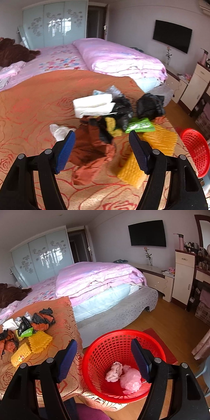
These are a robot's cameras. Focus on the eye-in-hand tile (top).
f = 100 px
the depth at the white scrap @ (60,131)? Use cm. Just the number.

14.9

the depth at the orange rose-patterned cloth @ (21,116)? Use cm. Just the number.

18.5

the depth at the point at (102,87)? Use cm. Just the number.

31.7

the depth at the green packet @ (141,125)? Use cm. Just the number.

17.8

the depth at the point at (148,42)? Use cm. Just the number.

194.7

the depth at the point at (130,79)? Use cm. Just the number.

38.9

